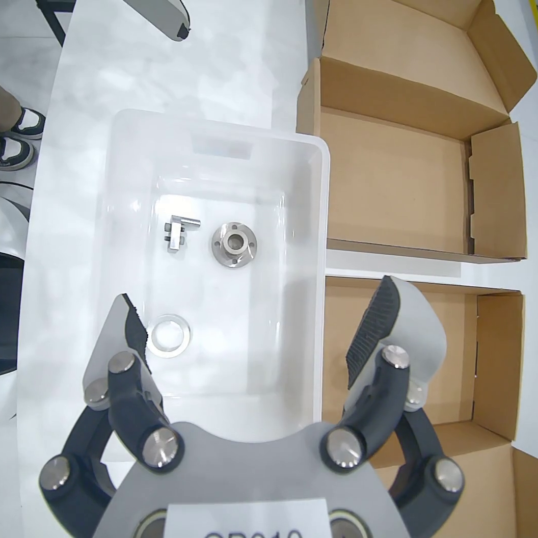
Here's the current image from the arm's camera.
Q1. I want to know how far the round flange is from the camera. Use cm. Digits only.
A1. 30.4

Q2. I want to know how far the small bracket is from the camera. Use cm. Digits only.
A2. 28.8

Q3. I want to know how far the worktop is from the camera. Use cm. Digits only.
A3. 32.2

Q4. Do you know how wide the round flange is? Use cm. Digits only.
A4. 5.6

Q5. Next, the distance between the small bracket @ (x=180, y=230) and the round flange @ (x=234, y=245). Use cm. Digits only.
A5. 6.5

